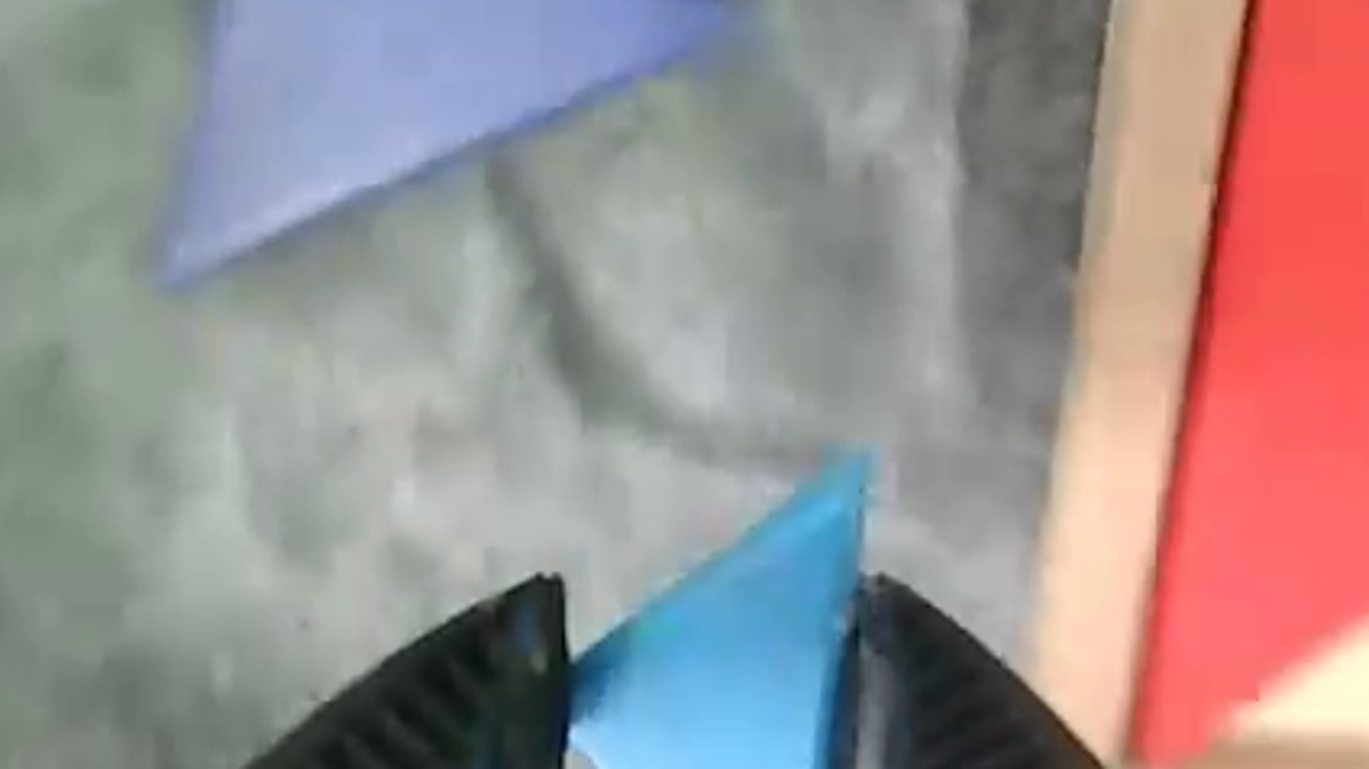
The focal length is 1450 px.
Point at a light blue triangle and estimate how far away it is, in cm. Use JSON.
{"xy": [744, 747], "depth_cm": 12.0}
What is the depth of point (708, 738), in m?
0.120
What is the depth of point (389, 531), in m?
0.167
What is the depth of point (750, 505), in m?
0.163
